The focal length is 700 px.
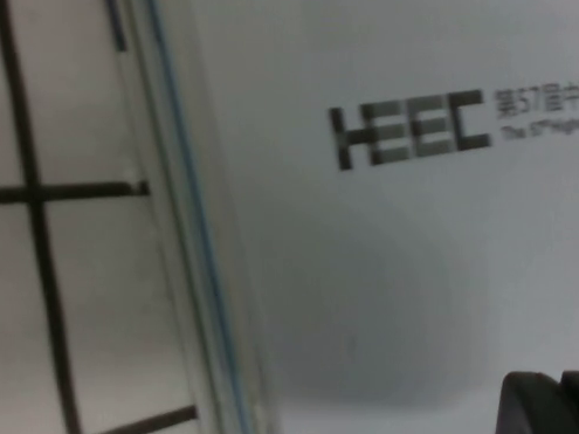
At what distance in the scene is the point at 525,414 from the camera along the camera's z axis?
0.097 meters

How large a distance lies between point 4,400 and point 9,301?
0.054ft

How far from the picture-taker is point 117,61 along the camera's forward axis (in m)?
0.135

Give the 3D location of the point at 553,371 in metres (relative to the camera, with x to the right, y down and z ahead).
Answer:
(0.062, 0.037, 0.168)

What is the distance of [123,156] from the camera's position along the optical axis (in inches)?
5.27

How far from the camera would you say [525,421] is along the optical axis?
97 millimetres

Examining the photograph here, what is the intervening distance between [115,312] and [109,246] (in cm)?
1.2

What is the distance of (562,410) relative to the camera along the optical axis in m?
0.096

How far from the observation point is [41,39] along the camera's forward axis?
0.127 meters

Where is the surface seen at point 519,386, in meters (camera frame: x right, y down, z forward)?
(0.034, 0.025, 0.105)

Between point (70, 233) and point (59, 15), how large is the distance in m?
0.039

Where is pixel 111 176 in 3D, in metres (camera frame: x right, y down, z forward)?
(-0.033, -0.008, 0.132)

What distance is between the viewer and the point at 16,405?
0.381 feet

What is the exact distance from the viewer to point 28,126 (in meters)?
0.123

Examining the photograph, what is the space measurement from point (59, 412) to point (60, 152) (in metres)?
0.046

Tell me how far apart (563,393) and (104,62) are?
0.097 m

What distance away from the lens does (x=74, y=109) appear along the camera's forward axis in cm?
12.9

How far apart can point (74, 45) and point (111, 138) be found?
0.018 m
